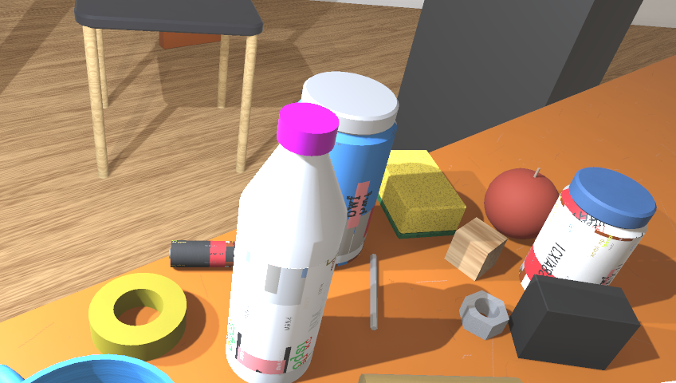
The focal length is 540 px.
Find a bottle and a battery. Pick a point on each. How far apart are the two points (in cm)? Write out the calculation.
Bottle: pixel (286, 250), depth ≈ 28.1 cm
Battery: pixel (202, 254), depth ≈ 41.5 cm
Difference across the image ≈ 8.0 cm
Depth difference = 41.5 - 28.1 = 13.4 cm
Distance = sqrt(difference across the image^2 + depth difference^2) = sqrt(8.0^2 + 13.4^2) = 15.6 cm
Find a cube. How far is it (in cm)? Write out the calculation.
Location: (475, 248)
Opposite edges: (460, 269), (490, 226)
Size in pixels = sqrt((490 - 460)^2 + (269 - 226)^2) = 52 px
Real size ≈ 4.7 cm
Distance from the camera = focal length * real size / size in pixels = 540 * 4.7 / 52 = 48.8 cm
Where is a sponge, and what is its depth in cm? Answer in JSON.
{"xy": [418, 196], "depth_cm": 49.5}
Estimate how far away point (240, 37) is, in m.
2.411
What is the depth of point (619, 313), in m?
0.391
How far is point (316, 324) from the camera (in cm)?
34.0
